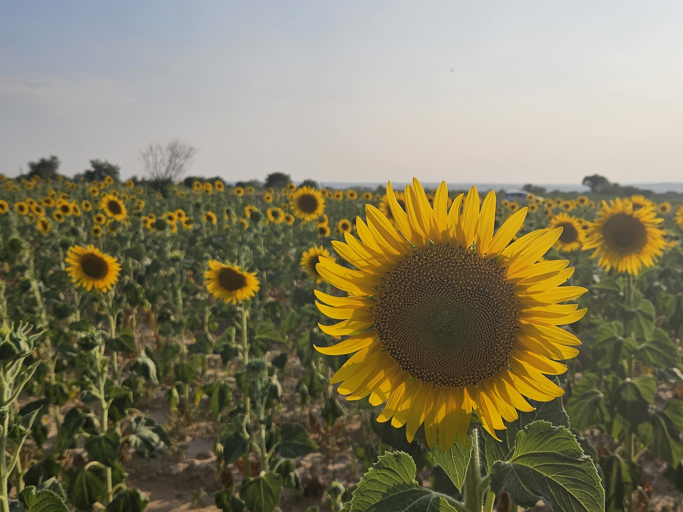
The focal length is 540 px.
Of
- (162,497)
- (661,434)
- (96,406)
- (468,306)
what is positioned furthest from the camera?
(96,406)

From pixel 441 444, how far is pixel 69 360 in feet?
12.2

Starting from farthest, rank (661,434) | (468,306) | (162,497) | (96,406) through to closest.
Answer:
(96,406) → (162,497) → (661,434) → (468,306)

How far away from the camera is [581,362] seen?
6.83m

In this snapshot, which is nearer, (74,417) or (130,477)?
(74,417)

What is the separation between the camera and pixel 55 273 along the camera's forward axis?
7189 millimetres

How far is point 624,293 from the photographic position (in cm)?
505

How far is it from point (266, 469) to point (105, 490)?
107 cm

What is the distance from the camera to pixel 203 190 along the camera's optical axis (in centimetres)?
2056

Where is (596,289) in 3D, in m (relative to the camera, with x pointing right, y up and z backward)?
(2.71, -0.36, -5.36)

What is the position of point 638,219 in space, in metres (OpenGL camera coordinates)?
(2.89, 0.35, -4.87)

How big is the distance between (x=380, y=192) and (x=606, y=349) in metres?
21.3

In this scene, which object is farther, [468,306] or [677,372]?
[677,372]

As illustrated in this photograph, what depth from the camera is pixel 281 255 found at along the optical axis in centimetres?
1056

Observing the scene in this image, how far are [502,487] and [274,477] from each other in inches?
99.3

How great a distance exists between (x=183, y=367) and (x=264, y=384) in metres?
1.30

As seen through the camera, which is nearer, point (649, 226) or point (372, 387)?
point (372, 387)

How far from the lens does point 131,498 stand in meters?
3.82

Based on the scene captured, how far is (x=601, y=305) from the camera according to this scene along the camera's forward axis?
248 inches

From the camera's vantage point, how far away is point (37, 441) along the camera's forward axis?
4.26 metres

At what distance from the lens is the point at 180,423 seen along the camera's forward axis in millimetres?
5956

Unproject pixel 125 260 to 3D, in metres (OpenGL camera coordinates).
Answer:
(-3.23, -0.08, -8.70)

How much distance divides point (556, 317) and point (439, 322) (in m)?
0.36
